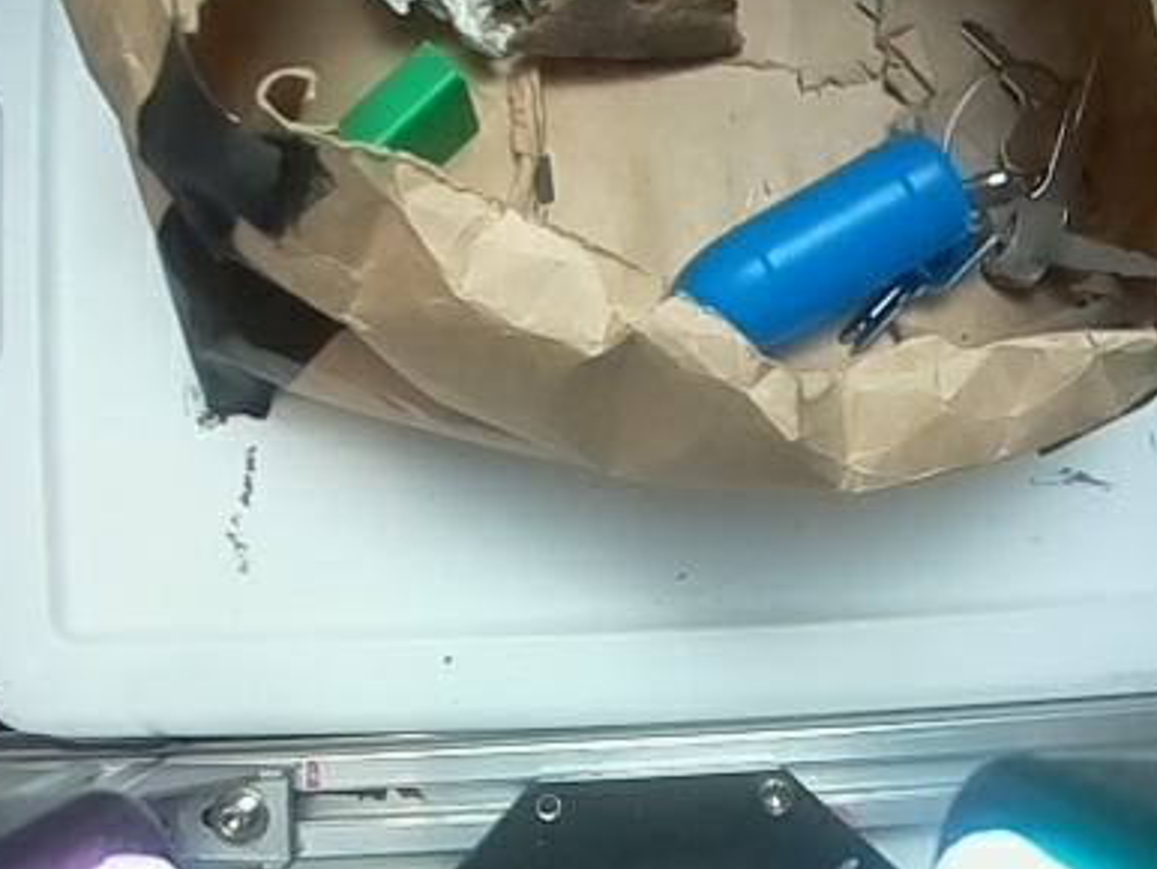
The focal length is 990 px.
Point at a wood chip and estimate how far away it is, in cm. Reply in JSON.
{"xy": [633, 22], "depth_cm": 27.9}
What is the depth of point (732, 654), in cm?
28.0
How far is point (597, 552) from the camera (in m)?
0.282
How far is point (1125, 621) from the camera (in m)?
0.276
